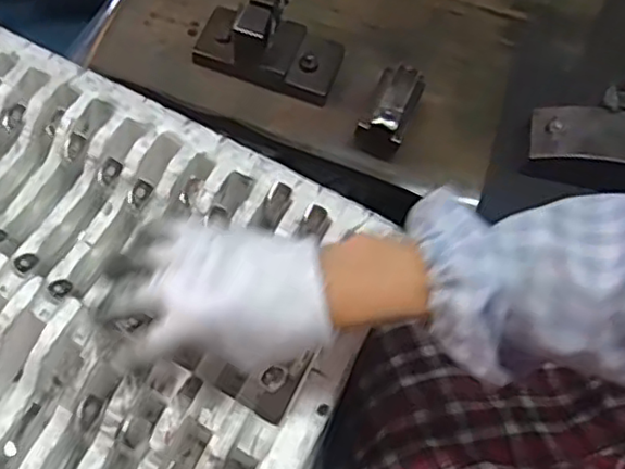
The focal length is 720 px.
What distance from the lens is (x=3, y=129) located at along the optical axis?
1.948ft

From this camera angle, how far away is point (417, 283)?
0.419 metres

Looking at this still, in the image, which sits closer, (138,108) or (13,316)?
(13,316)

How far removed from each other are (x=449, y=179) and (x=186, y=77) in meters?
0.257

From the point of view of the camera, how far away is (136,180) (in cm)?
57.0

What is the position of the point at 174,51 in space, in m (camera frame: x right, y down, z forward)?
(-0.133, -0.176, 0.673)

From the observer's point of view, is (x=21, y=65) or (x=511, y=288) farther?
(x=21, y=65)

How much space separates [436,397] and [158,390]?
22.6 centimetres

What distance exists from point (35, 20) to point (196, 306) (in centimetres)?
131.5

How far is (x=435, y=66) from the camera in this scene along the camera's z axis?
2.285 feet

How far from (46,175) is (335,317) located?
297 mm

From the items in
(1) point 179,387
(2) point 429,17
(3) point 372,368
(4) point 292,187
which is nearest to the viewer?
(1) point 179,387

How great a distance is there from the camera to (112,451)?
49.0 cm

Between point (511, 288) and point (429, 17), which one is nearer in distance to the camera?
point (511, 288)

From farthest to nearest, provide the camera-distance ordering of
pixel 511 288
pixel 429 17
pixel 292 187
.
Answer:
pixel 429 17
pixel 292 187
pixel 511 288

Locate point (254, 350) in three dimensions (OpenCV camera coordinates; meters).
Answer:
(-0.036, 0.068, 0.434)

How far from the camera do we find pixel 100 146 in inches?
22.52

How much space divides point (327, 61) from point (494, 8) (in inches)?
7.71

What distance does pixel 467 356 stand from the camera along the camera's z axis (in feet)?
1.402

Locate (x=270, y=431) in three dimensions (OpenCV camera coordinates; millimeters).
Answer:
(-31, 131, 498)

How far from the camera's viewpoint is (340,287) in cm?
42.5

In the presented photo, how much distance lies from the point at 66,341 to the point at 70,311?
21 mm

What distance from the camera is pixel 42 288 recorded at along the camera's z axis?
50.5cm
